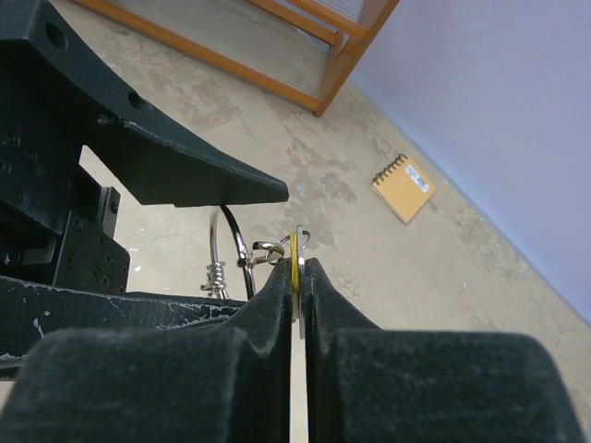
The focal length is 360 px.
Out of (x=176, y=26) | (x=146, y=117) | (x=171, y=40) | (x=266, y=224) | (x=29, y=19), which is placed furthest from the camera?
(x=176, y=26)

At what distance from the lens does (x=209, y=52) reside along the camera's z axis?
0.514 m

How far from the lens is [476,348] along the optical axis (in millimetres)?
33

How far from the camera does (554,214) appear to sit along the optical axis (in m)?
0.595

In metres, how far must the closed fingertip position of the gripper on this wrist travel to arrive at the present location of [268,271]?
0.305

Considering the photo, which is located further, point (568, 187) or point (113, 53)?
point (568, 187)

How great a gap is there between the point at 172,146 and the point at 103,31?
1.517ft

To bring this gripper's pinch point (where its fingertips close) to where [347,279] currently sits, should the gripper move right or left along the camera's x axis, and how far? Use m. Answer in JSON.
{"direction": "right", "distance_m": 0.063}

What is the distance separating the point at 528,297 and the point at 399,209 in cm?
28.2

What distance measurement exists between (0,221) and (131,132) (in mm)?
52

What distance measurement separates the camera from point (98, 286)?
146 mm

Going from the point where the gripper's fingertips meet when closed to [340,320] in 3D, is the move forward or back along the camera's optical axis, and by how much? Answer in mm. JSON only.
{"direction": "back", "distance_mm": 66}

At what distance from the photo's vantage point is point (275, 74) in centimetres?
57.6

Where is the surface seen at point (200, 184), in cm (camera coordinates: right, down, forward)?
(-4.8, -2.0, 17.3)

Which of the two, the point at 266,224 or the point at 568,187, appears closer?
the point at 266,224

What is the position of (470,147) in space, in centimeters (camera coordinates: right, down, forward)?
(28.9, -13.5, 61.7)

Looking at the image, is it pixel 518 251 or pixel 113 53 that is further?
pixel 518 251

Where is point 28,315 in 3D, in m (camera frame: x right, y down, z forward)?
(-0.067, 0.022, 0.088)

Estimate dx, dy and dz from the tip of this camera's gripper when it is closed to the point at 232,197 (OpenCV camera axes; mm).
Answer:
(-34, -31, 34)

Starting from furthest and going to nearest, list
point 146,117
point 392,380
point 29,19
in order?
point 146,117
point 29,19
point 392,380

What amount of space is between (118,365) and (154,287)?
39.0 centimetres

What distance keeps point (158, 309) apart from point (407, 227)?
0.494m

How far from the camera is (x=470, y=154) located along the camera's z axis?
2.048 ft

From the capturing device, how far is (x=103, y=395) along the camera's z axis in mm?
30

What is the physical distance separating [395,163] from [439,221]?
0.392 feet

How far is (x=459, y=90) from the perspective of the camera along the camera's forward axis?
57.4cm

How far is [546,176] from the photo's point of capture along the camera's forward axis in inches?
22.36
